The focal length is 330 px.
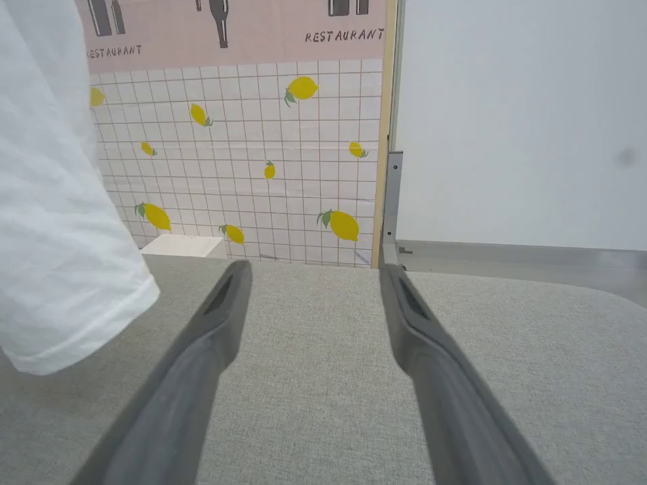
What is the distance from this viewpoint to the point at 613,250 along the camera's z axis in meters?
1.051

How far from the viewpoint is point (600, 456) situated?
0.219 metres

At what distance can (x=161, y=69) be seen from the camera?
0.812 metres

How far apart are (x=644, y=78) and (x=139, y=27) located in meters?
1.273

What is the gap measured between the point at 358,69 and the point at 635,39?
2.286 feet

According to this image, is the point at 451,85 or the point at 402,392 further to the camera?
the point at 451,85

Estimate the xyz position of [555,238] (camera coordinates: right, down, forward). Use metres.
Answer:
(0.720, -0.011, 1.059)

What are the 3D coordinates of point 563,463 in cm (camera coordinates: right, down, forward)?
(15.4, 14.2, 21.4)

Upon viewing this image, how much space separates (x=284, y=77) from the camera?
0.784 metres

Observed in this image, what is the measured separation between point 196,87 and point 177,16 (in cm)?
16.1

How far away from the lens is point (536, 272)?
1071 mm

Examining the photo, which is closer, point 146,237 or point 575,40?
point 575,40

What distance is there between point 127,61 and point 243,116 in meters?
0.336

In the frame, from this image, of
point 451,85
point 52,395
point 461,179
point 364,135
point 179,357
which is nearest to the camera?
point 179,357

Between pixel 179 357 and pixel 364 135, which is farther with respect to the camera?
pixel 364 135

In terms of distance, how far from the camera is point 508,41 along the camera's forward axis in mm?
850

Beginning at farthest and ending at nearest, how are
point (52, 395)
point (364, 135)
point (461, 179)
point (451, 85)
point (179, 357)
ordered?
1. point (461, 179)
2. point (451, 85)
3. point (364, 135)
4. point (52, 395)
5. point (179, 357)

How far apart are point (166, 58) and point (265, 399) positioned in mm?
874

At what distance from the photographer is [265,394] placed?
254 mm

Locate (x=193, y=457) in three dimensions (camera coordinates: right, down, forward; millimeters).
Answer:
(-26, 44, 65)

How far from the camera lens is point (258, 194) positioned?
0.931 meters

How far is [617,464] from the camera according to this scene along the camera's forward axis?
214 millimetres

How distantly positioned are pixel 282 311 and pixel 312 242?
0.634 m
